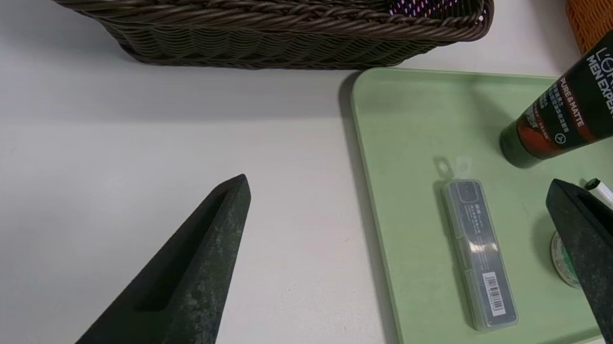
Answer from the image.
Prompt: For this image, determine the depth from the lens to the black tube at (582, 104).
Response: around 31.9cm

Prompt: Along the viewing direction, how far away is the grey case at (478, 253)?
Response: around 32.7cm

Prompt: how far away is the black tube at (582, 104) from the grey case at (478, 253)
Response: around 14.5cm

